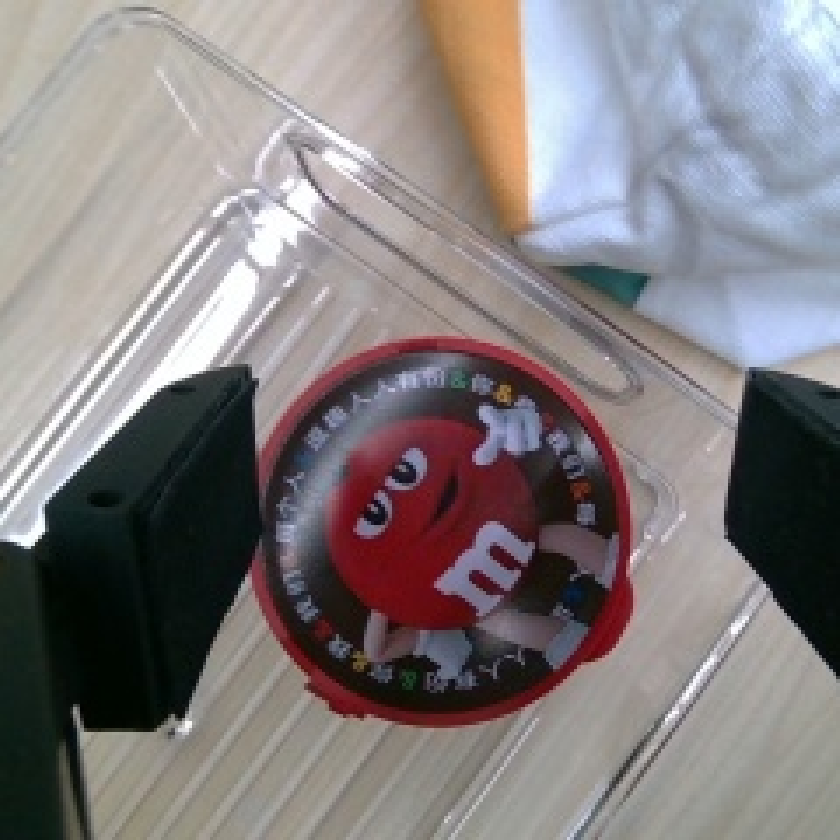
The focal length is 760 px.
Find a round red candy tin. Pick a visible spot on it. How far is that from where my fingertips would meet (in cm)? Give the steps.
Where the fingertips would meet: pixel (516, 433), depth ≈ 11.2 cm
Round red candy tin: pixel (446, 589), depth ≈ 12.3 cm
Forward = object depth − fingertip depth = 12.3 − 11.2 = 1.1 cm
Right of the fingertips ≈ -1.0 cm
Down from the fingertips ≈ 2.6 cm
Straight-line distance = √(forward² + right² + down²) = √(1.1² + (-1.0)² + 2.6²) = 3.0 cm
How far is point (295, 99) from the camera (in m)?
0.219
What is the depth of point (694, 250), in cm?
15.1
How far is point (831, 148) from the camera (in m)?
0.126
